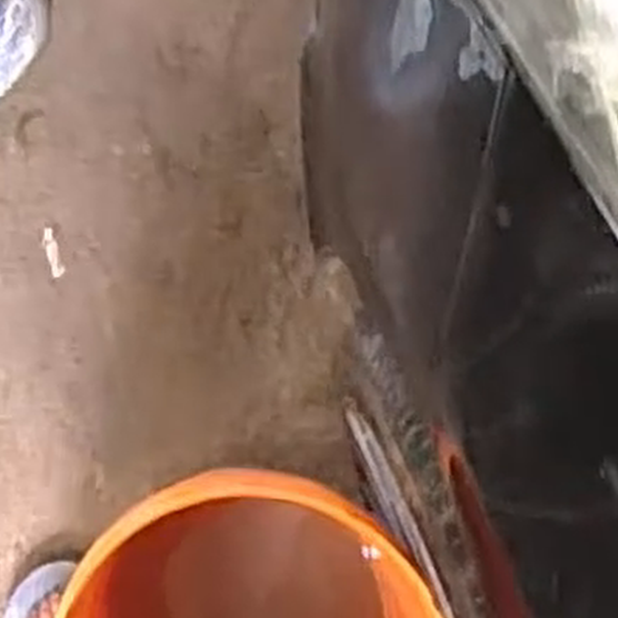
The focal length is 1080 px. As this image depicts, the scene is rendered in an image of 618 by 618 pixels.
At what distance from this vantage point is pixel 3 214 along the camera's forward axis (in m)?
1.158

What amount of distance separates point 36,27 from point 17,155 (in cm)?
14.2

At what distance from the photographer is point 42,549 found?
3.700ft

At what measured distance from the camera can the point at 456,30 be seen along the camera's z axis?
1.606ft

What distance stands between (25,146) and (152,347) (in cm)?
26.3

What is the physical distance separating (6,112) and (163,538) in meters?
0.488

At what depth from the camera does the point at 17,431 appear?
1147 mm

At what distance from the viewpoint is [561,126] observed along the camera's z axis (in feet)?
1.395

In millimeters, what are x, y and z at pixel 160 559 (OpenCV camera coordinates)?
(-150, 250, 1086)

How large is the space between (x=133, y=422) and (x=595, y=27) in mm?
825

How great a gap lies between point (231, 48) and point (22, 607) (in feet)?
2.098

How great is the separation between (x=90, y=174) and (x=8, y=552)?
0.414 m

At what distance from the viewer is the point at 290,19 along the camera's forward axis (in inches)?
46.70

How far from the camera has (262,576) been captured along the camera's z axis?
2177mm

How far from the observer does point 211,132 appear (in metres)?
1.180

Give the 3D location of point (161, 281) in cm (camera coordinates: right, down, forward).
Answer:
(-16.0, -3.0, 115.8)

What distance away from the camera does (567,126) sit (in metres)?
0.421

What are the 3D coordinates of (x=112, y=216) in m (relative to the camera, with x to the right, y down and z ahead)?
(-0.215, -0.101, 1.157)
